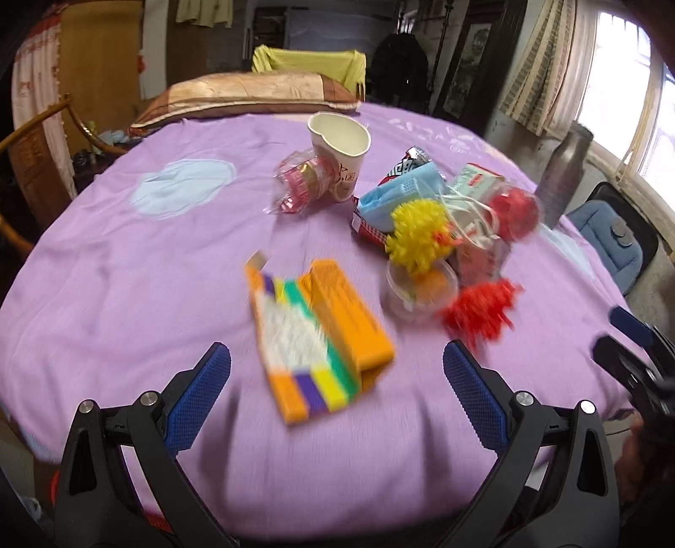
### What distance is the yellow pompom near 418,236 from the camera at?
~6.1 in

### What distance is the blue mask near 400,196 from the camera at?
~7.3 in

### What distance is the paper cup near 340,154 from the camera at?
~8.4 in

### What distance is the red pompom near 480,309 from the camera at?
~5.5 in

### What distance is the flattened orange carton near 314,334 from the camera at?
~5.8 in

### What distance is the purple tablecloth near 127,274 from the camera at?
~7.0 in

